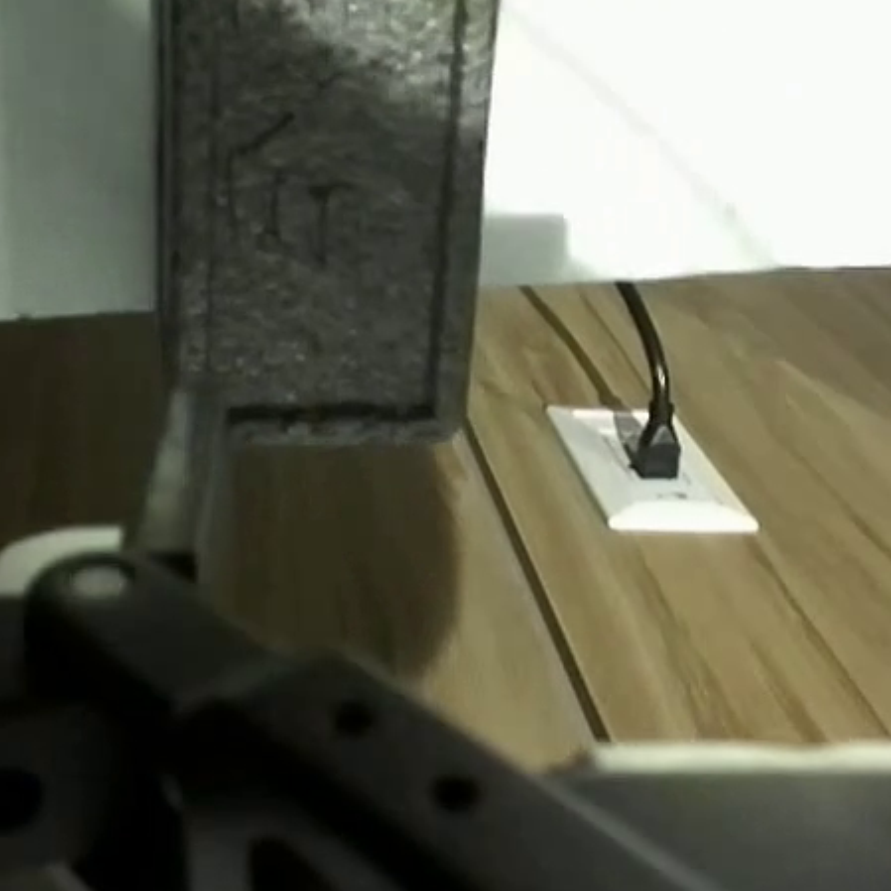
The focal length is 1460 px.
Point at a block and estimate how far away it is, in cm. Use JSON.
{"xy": [332, 22], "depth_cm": 22.8}
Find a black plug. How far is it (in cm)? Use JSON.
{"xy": [653, 451], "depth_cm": 82.8}
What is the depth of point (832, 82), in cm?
25.5
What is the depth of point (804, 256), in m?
0.265
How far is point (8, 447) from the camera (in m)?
0.819
